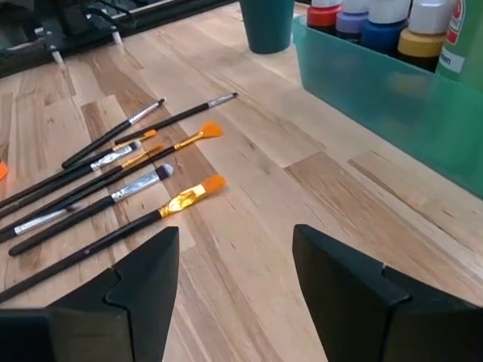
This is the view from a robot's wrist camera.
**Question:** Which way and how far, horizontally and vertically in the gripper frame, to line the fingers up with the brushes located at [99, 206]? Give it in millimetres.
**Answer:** 98 mm left; 52 mm down.

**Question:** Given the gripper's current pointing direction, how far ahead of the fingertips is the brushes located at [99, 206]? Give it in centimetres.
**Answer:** 13.6 cm.

